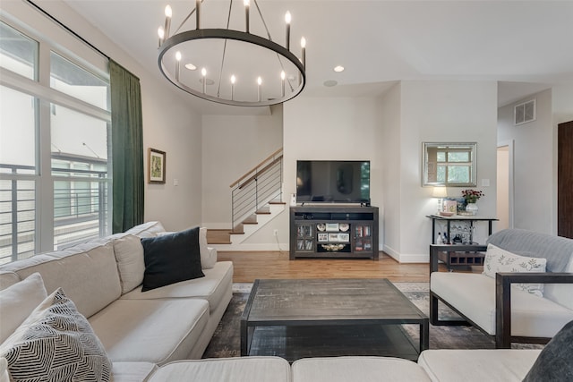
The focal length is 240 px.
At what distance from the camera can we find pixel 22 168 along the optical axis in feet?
6.55

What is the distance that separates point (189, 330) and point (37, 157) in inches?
84.0

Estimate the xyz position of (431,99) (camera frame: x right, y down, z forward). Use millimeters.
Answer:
(2338, -1476, 3820)

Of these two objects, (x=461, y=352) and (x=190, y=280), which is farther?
(x=190, y=280)

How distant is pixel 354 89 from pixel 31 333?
177 inches

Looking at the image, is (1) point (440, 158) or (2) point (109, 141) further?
(1) point (440, 158)

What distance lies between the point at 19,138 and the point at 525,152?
7161mm

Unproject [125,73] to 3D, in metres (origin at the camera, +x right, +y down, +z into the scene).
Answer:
(-1.98, -1.45, 2.91)

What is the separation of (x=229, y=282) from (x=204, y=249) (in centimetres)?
43

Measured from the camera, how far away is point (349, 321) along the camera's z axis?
146 cm

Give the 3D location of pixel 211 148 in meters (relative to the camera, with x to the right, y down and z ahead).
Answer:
(-1.80, -1.04, 5.70)

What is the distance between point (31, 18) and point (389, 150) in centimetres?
458

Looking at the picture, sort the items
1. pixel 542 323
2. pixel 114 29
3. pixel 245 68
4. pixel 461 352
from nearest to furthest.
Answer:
pixel 461 352 → pixel 542 323 → pixel 114 29 → pixel 245 68

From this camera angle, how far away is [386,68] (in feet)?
11.2

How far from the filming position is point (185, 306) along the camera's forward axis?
156cm

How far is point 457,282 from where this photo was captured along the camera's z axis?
1.85 metres

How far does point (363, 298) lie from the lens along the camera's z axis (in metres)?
1.74

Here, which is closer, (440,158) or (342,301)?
(342,301)

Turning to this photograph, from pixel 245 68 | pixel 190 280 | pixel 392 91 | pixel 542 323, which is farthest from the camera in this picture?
pixel 392 91

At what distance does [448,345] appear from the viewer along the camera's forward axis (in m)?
1.79

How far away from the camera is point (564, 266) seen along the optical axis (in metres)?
1.55

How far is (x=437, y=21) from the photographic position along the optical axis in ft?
7.97

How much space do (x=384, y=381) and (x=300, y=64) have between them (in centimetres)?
168
